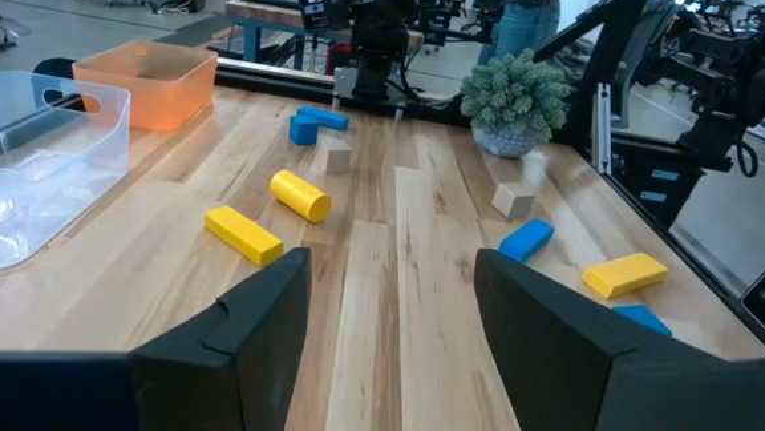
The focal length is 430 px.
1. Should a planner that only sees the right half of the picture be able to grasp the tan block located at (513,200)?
yes
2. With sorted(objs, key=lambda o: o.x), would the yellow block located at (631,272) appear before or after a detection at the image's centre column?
after
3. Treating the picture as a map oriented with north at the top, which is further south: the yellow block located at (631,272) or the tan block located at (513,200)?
the yellow block
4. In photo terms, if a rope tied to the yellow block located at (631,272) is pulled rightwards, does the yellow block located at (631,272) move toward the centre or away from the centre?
away from the centre
